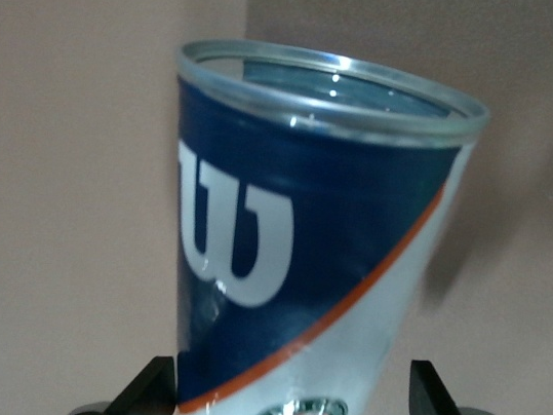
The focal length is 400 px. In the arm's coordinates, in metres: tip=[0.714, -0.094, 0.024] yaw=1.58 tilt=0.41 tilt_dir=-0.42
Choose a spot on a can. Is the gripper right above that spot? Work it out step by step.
Can: at (295, 291)
Where the gripper would land: (307, 335)
Error right in the image: about 0.014 m, ignoring height (the point only appears left of the landing spot because of the viewpoint)
Error up in the image: about 0.073 m
Image right, in the arm's axes = (cos(yaw), sin(yaw)) = (cos(1.58), sin(1.58)) = (-0.009, 1.000)
Image up, in the arm's axes = (-sin(yaw), cos(yaw)) = (-1.000, -0.009)
Move = error right * image right + error up * image up = 0.014 * (-0.009, 1.000) + 0.073 * (-1.000, -0.009) = (-0.073, 0.013) m
New position = tip + move = (0.714, -0.094) + (-0.073, 0.013) = (0.641, -0.081) m
Length of the move = sqrt((-0.073)^2 + 0.013^2) = 0.074 m
Lined up (within 0.02 m)? 0.074 >= 0.02, so no
